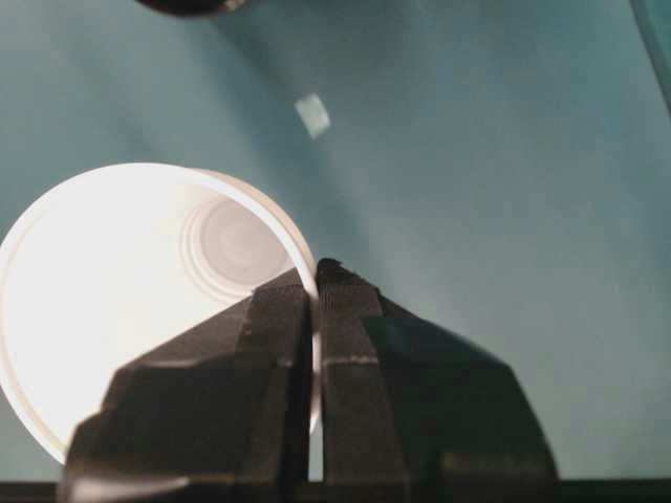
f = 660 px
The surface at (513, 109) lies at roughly 0.315 metres from the camera.
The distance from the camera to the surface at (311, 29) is 0.307 metres.
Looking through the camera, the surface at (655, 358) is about 0.364 metres away.
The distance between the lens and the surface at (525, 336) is 0.364 metres.
